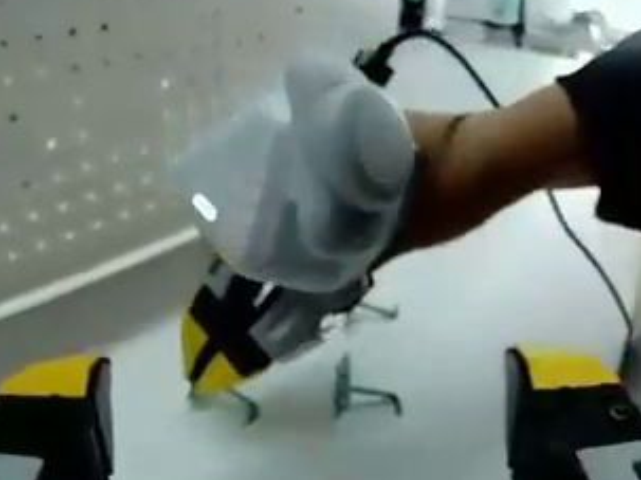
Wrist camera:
Query: Judging by depth only, is pixel (x=299, y=235) nearer to the viewer than the pegboard mounting plate at (x=22, y=53)? (yes/no)
Result: Yes
Query: Depth reading at pixel (x=153, y=385) in metres? Roughly is fine.
Result: About 0.27 m
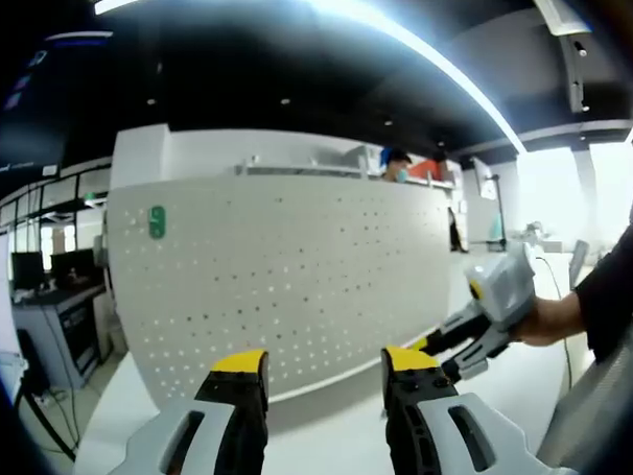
Query: Judging by depth only, is pixel (x=145, y=328) nearer to the viewer than pixel (x=370, y=126)? (yes/no)
Result: Yes
Query: Depth reading at the white perforated mounting plate at (x=287, y=274) in metres? Roughly is fine.
Result: About 0.32 m
